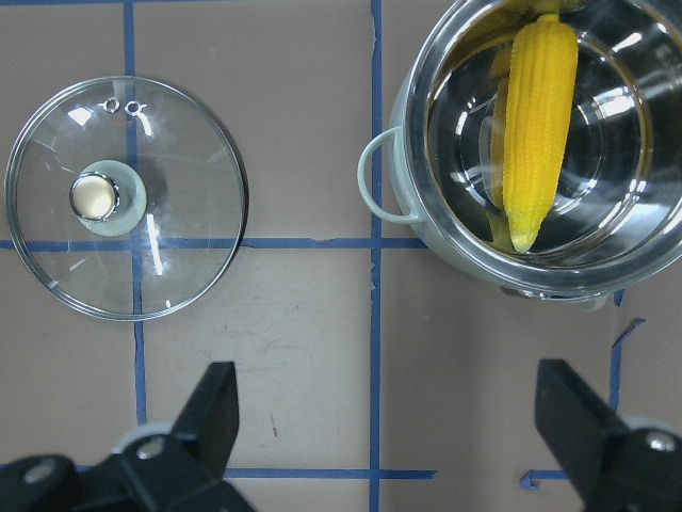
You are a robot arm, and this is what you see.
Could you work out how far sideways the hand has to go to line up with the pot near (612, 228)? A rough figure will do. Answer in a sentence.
The TCP must translate sideways to align with the pot, by 20 cm right.
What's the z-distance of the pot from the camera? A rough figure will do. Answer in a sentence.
The z-distance from the camera to the pot is 41 cm.
